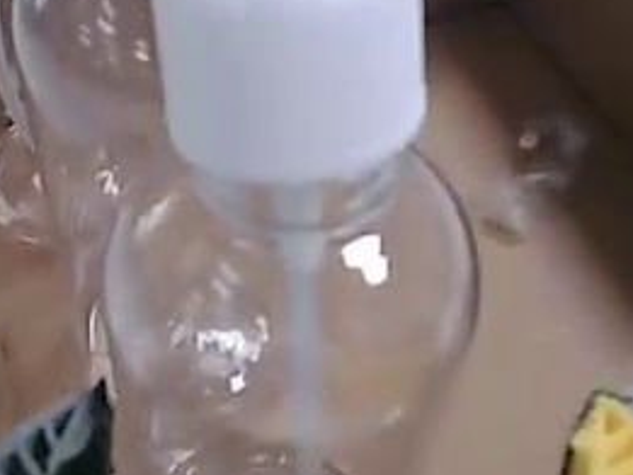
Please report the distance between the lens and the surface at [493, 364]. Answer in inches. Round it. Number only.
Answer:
9
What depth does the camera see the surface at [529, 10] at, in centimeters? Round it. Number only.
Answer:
26
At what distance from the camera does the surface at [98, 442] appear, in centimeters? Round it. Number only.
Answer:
11
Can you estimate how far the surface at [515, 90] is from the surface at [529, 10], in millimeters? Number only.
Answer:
19
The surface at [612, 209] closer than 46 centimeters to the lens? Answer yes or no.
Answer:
Yes
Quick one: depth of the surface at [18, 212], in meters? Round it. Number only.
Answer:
0.23
